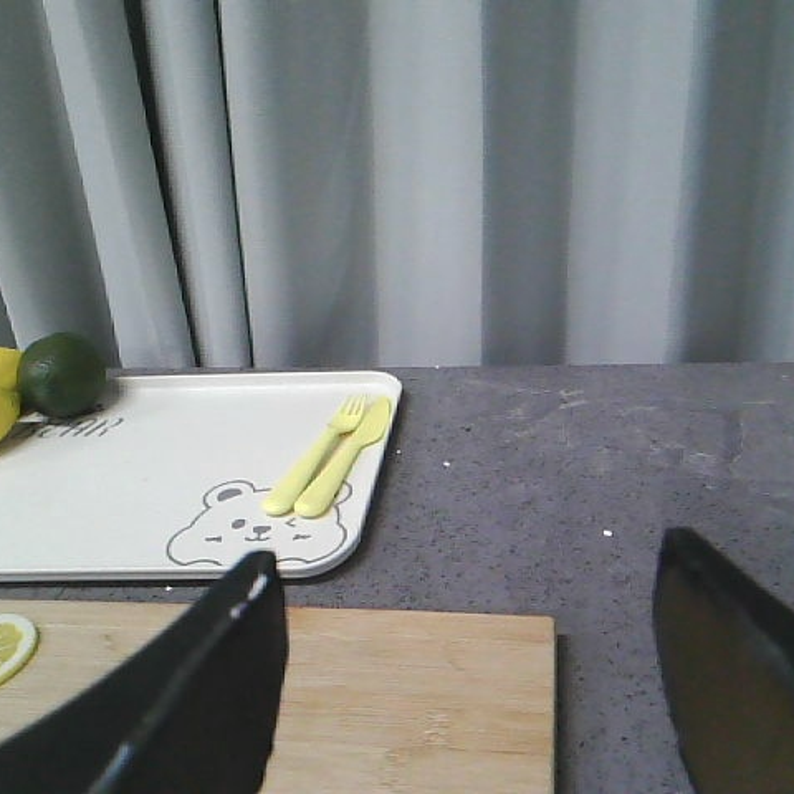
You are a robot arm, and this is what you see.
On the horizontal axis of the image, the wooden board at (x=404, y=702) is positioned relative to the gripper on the left.
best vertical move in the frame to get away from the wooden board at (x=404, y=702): up
